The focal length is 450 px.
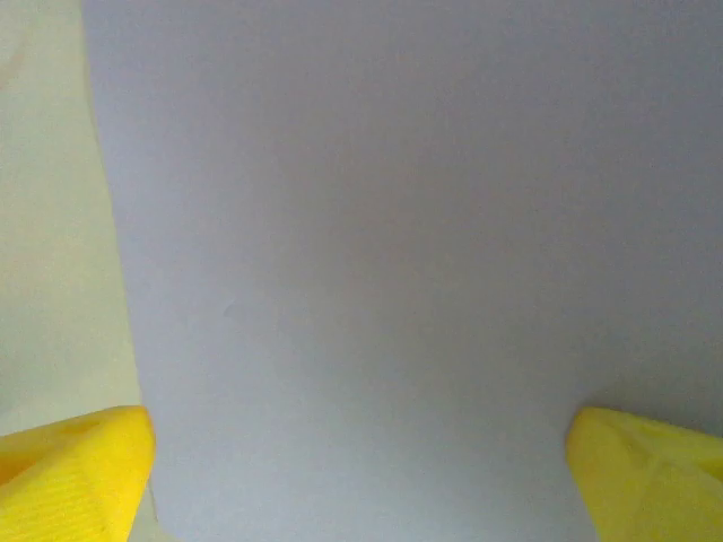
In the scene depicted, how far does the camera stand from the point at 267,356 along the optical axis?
121 mm

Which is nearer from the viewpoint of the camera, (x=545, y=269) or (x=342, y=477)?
(x=545, y=269)

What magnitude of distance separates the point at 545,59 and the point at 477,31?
0.013 m

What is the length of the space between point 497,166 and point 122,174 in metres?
0.099

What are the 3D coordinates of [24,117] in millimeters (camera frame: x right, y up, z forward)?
(-100, 46, 131)

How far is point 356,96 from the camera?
88 mm

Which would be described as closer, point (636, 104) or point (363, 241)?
point (636, 104)

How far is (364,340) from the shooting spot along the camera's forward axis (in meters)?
0.106

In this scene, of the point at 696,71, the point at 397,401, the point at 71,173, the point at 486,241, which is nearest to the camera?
the point at 696,71

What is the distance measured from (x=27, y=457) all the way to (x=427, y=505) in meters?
0.089

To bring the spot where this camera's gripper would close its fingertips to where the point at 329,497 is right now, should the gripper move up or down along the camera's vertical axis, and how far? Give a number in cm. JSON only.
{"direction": "down", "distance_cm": 3.3}

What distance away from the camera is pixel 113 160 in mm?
121

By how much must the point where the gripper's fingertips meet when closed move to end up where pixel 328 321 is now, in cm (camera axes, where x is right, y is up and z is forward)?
(-0.9, 2.1, 1.5)

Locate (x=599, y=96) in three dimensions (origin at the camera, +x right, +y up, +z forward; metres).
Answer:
(0.039, 0.029, 0.072)

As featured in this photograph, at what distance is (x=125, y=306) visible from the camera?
13.9cm

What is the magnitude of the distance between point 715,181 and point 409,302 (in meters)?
0.057

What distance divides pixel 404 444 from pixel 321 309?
0.040m

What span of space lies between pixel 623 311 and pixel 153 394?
0.460 ft

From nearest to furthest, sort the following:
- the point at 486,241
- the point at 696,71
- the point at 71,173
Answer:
the point at 696,71
the point at 486,241
the point at 71,173

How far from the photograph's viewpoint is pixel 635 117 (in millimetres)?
71

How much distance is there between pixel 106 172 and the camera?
12.4cm

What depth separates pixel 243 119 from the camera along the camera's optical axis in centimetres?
10.0

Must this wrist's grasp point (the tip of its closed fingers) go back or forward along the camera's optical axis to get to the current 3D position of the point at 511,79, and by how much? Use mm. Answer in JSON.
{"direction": "back", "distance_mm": 18}

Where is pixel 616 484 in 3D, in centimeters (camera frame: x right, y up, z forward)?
(4.7, -3.9, 8.0)

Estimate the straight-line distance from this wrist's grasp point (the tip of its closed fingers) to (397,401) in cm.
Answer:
1.6

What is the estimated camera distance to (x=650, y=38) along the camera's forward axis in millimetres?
67
